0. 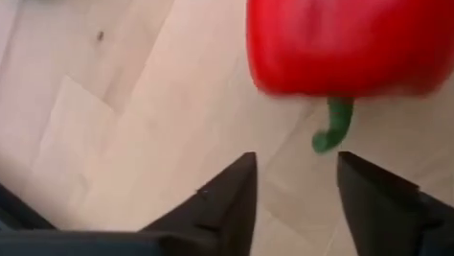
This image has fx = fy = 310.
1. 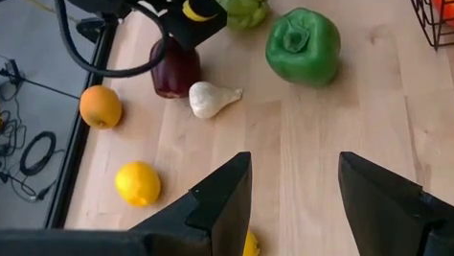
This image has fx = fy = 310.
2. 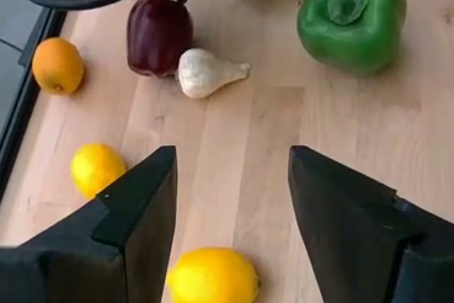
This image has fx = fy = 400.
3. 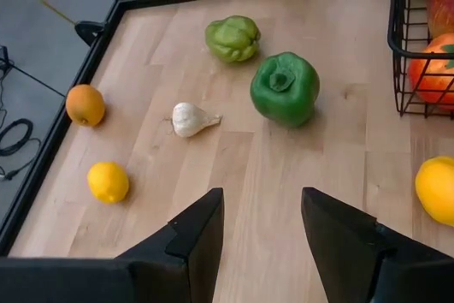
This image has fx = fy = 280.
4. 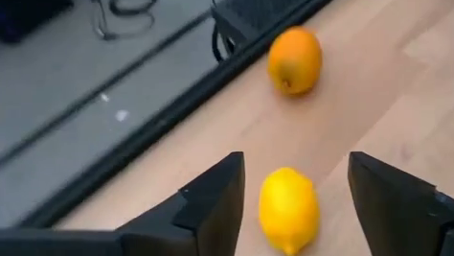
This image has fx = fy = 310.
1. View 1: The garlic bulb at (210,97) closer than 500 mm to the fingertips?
yes
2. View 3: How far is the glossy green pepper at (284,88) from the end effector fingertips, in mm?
221 mm
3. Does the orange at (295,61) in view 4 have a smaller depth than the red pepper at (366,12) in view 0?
no
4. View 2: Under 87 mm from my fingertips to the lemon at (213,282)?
no
